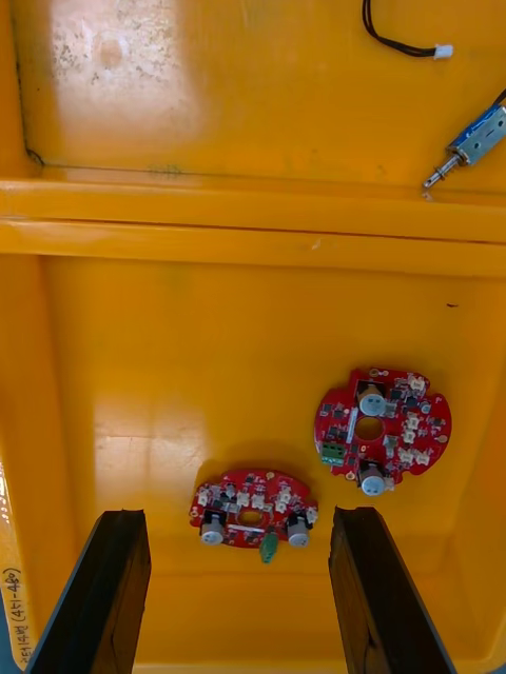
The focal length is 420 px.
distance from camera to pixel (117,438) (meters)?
About 0.292 meters

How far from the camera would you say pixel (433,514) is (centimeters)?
About 32.7 centimeters

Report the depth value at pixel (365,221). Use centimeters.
About 17.9 centimeters

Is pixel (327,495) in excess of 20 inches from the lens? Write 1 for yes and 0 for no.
0

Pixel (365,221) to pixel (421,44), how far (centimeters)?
About 11.2 centimeters

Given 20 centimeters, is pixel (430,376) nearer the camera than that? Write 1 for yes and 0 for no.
0

